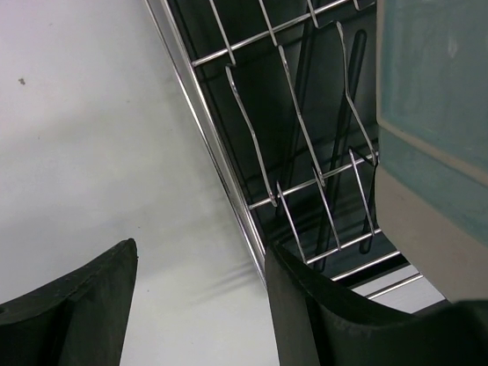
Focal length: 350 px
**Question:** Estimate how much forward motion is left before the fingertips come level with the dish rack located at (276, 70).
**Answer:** Approx. 16.9 cm.

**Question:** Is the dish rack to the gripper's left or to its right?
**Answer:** Right.

